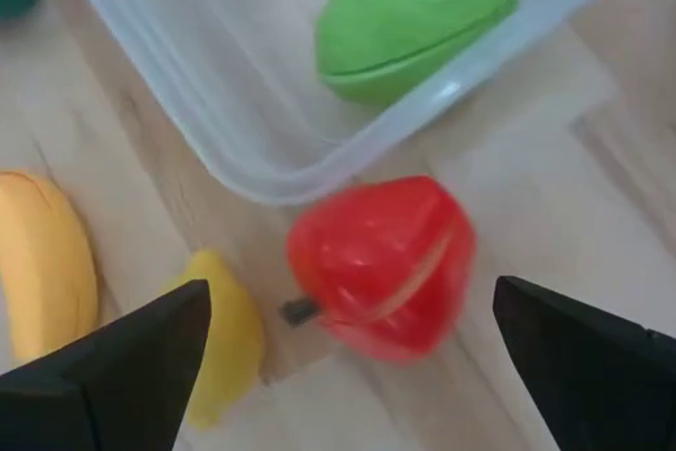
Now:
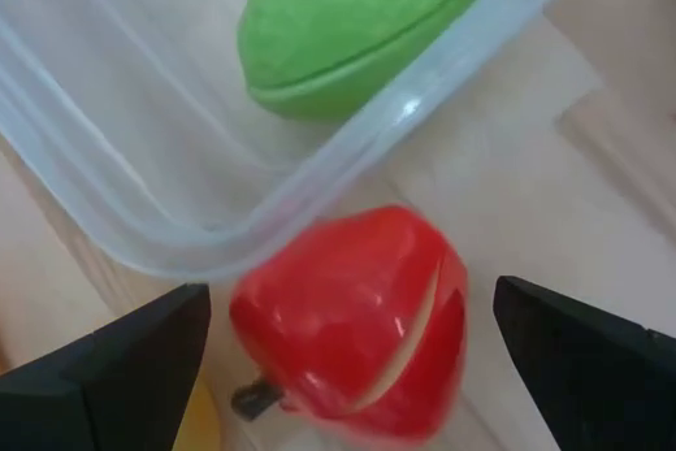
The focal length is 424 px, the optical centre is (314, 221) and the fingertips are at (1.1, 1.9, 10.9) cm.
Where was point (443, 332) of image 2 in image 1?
[449, 270]
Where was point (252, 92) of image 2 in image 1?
[321, 76]
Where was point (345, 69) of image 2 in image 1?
[394, 66]
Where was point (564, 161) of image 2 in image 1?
[574, 159]
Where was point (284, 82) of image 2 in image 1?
[346, 71]
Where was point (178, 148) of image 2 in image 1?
[255, 117]
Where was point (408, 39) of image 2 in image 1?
[446, 47]
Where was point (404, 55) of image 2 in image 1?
[442, 59]
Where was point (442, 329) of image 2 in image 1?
[446, 270]
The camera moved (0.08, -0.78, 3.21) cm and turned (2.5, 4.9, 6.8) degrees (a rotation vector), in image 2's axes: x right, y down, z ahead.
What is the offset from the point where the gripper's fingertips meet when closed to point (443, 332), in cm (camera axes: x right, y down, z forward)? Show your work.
Match in image 1: (449, 270)
Lens distortion: small
Corrected for the turn = (449, 270) rotated by (-2.5, -4.9, -6.8) degrees = (416, 273)
Shift in y = 273 - 332 = -59 px
Pixels from centre = 273 - 221 = 52 px
Depth = (focal length * move down - pixels from centre * move ahead) / shift = (424 * (-0.78) - 52 * 3.21) / (-59) = (-330.72 - 166.92) / (-59) = -497.64 / (-59) = 8.4 cm
Right of the camera = (x - centre x) * depth / focal length = (443 - 314) * 8.4 / 424 = 2.6 cm
Down from the camera = (y - centre y) * depth / focal length = (332 - 221) * 8.4 / 424 = 2.2 cm
Offset = (right, down, depth) - fingertips = (2.6, 2.2, 8.4) - (1.1, 1.9, 10.9) = (1.5, 0.3, -2.5) cm
Between the fingers? yes
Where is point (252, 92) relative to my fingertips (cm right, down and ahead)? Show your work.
Match in image 1: (321, 76)
Lens distortion: small
Corrected for the turn = (321, 76) rotated by (-2.5, -4.9, -6.8) degrees = (269, 98)
Shift in x = 269 - 252 = 17 px
Pixels from centre = 269 - 314 = -45 px
Depth = (focal length * move right - pixels from centre * move ahead) / shift = (424 * 0.08 - (-45) * 3.21) / 17 = (33.92 - (-144.45)) / 17 = 178.37 / 17 = 10.5 cm
Right of the camera = (x - centre x) * depth / focal length = (252 - 314) * 10.5 / 424 = -1.5 cm
Down from the camera = (y - centre y) * depth / focal length = (92 - 221) * 10.5 / 424 = -3.2 cm
Offset = (right, down, depth) - fingertips = (-1.5, -3.2, 10.5) - (1.1, 1.9, 10.9) = (-2.6, -5.1, -0.4) cm
Between the fingers? no
